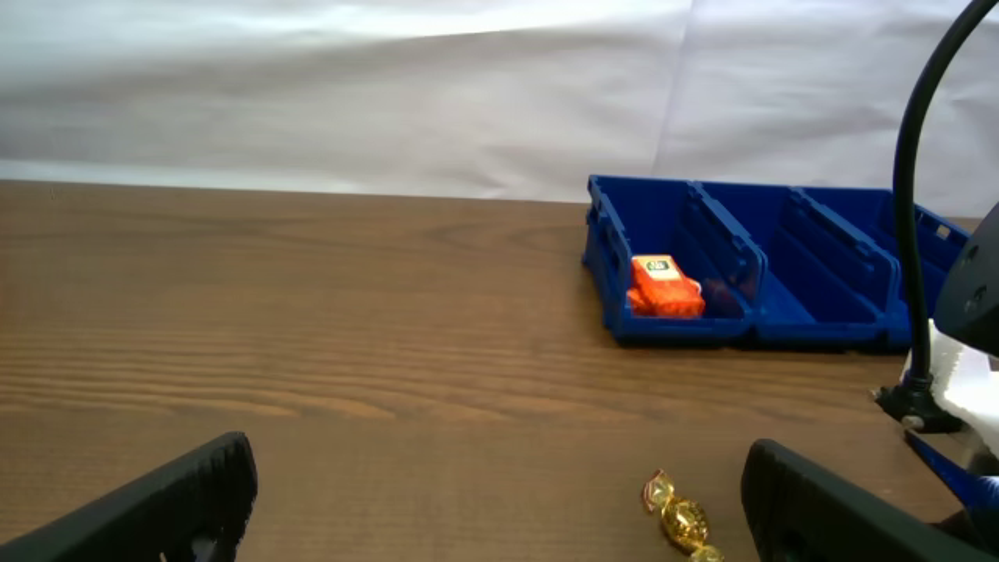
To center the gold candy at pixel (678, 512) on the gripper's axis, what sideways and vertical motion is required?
Go 9.1 cm to the right and 15.0 cm down.
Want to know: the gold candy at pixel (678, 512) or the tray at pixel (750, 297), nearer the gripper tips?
The closer one is the gold candy.
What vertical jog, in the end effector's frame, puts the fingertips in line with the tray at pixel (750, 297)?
The gripper's vertical error to the tray at pixel (750, 297), expressed in its own frame, is 9.5 cm down.
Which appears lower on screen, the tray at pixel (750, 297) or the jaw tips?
In the picture, the jaw tips appear lower than the tray at pixel (750, 297).
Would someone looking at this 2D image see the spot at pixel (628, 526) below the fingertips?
Yes.
